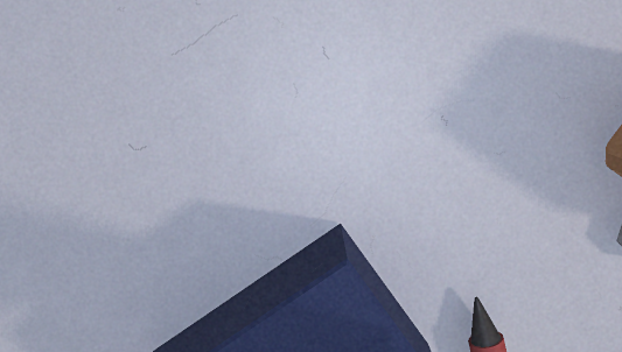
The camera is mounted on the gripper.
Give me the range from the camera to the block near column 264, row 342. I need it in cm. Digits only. 11.2
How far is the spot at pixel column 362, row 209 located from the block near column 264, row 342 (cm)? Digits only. 3.5
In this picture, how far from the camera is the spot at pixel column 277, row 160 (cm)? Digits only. 12.8
